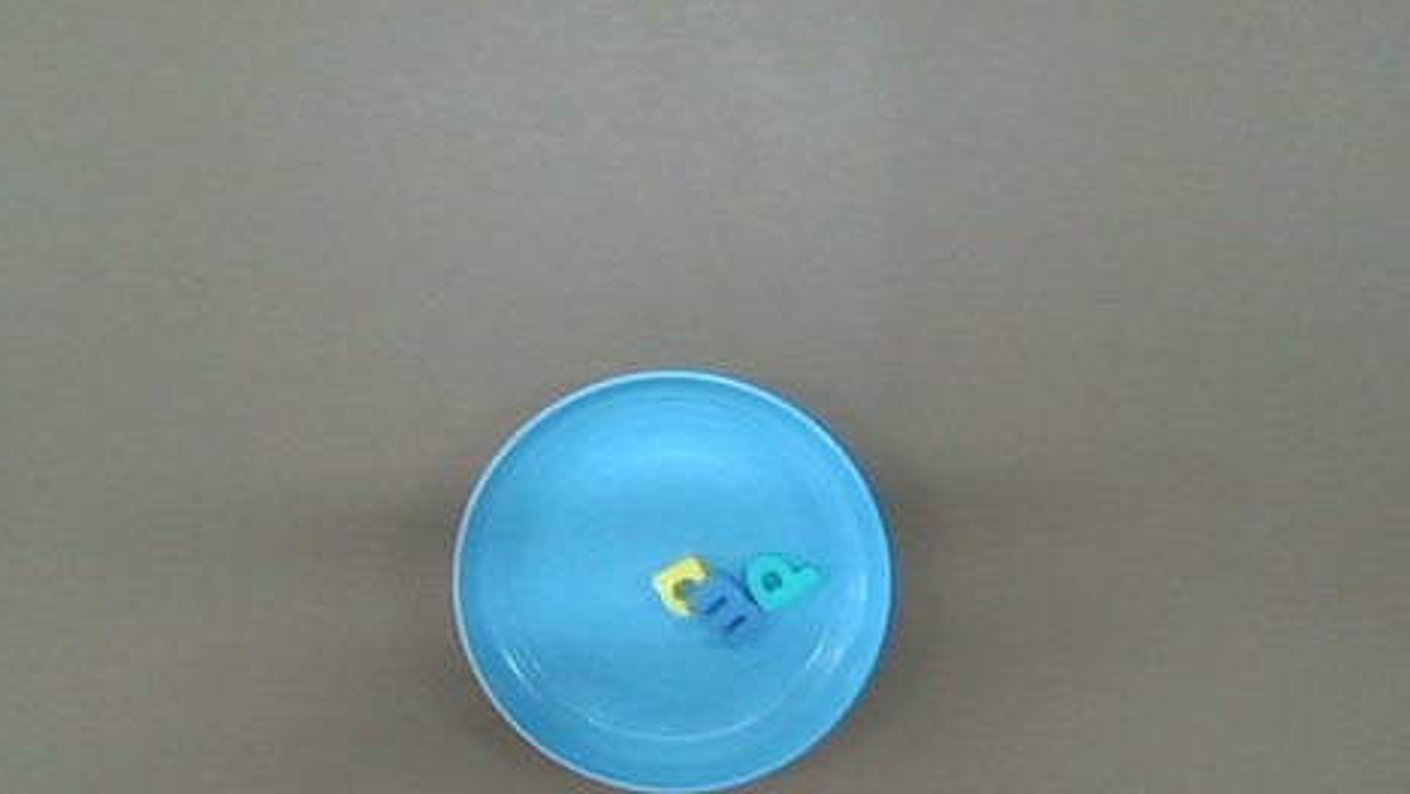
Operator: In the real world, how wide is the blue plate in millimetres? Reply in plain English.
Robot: Around 197 mm, I'd say.
